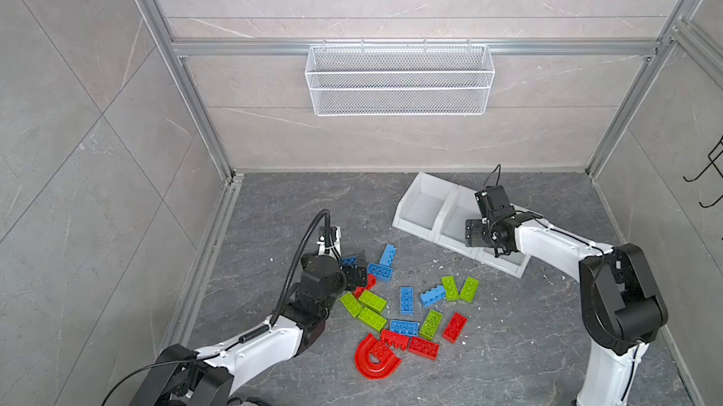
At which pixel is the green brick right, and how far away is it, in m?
(428, 329), 0.882 m
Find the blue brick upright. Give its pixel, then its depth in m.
(387, 258), 0.992 m
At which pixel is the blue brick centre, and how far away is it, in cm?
(406, 299), 92.9 cm
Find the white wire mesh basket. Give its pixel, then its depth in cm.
(459, 85), 89.9 cm
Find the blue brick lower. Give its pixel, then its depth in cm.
(409, 328), 88.6 cm
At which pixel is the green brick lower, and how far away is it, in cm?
(372, 318), 90.5 cm
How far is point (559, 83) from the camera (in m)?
1.030
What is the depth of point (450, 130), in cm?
115.8
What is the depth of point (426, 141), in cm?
117.9
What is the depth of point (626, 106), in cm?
106.4
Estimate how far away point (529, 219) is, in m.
0.727
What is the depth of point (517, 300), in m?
0.952
